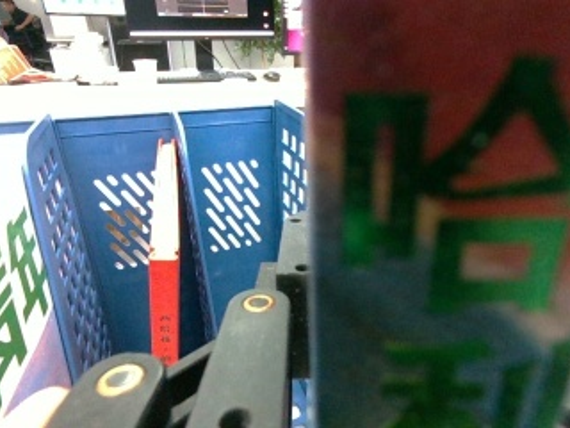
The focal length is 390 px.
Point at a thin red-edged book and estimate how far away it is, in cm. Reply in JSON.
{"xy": [162, 238], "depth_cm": 16.8}
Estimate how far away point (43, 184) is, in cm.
23.1
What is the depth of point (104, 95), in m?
1.296
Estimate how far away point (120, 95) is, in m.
1.300
